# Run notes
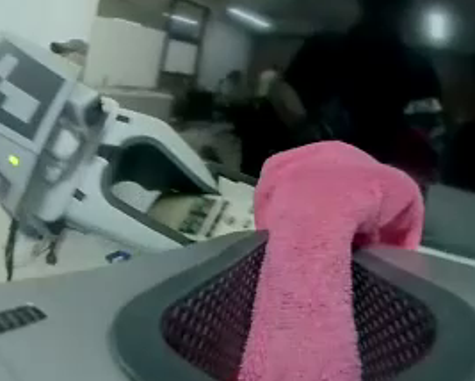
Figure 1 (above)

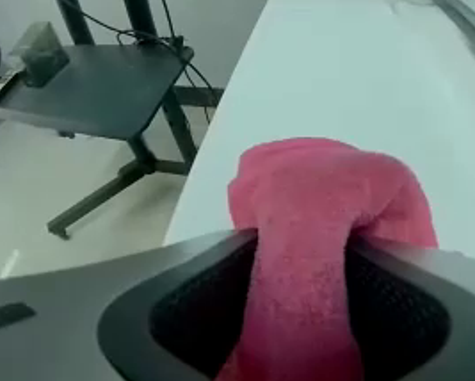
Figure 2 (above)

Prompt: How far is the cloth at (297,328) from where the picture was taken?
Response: Roughly 0.094 m

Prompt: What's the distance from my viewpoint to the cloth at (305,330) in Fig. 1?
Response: Roughly 0.089 m

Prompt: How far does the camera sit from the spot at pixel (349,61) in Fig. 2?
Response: Roughly 0.180 m

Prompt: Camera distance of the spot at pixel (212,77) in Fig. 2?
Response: Roughly 1.131 m

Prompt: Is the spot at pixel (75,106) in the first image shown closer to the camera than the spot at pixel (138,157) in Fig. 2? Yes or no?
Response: Yes

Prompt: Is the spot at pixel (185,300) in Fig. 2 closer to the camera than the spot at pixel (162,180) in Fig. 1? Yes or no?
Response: Yes

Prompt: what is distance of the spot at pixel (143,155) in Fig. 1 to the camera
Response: Roughly 0.227 m

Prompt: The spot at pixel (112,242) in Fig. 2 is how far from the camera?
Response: Roughly 1.031 m

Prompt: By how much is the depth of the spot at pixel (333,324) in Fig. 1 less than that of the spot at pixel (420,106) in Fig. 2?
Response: 0.058 m

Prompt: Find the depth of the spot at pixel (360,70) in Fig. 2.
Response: Roughly 0.172 m

